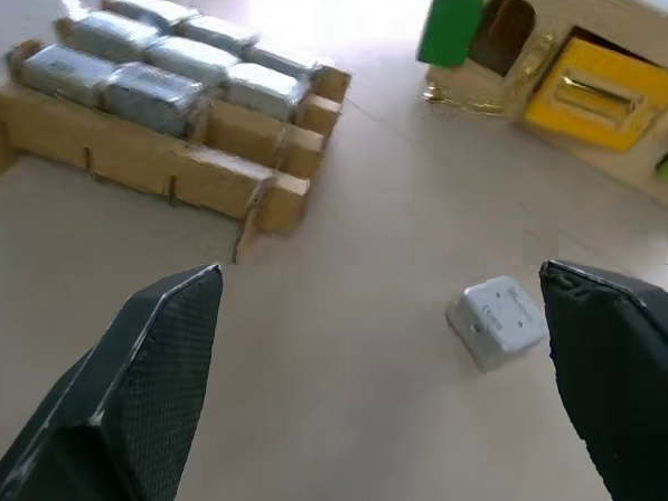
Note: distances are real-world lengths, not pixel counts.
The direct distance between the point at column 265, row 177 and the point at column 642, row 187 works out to 36 centimeters.
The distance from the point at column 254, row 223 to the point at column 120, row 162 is 8 centimeters.
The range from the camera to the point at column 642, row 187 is 40 centimeters.
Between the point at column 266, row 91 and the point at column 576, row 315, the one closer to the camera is the point at column 576, row 315.
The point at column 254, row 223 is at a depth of 25 centimeters.
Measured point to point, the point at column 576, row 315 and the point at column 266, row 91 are 23 centimeters apart.
